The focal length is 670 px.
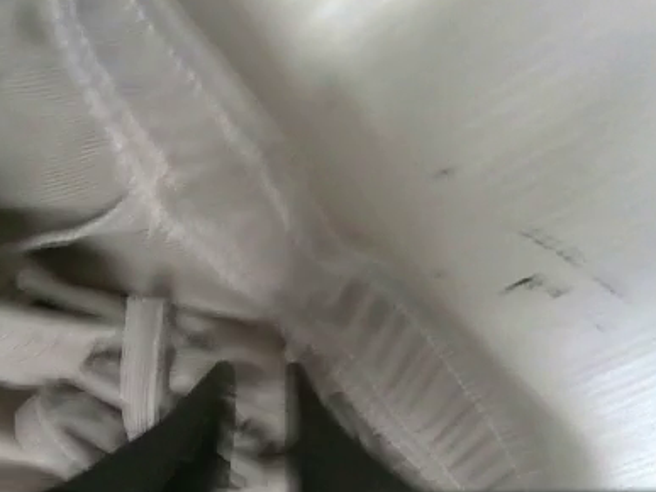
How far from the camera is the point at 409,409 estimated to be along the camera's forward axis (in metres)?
0.178

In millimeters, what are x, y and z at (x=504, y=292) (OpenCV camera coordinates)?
(43, 12, 166)

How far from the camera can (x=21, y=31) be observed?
121mm

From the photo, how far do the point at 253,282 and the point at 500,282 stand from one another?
0.198 ft

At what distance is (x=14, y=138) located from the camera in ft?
0.430

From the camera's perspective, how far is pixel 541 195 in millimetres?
149

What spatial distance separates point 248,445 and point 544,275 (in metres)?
0.087

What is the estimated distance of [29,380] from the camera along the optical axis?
16.0cm

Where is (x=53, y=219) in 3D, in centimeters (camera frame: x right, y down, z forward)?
(-5.9, -0.6, 14.1)

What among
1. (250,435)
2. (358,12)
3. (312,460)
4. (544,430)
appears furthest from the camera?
(544,430)

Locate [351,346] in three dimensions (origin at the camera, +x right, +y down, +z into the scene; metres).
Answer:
(0.006, 0.025, 0.165)

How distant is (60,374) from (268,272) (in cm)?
5.9

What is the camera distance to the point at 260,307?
154 mm

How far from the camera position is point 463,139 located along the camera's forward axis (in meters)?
0.142

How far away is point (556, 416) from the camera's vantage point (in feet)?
0.633

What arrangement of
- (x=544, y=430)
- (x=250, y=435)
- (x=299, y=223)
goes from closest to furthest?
(x=299, y=223)
(x=250, y=435)
(x=544, y=430)

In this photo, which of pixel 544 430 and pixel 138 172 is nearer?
pixel 138 172

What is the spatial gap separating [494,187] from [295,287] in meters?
0.049

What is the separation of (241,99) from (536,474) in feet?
0.485

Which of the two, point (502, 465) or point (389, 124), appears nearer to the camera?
point (389, 124)

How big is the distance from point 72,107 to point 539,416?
14.9 cm

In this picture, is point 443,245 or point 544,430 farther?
point 544,430

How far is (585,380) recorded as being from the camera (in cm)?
18.4
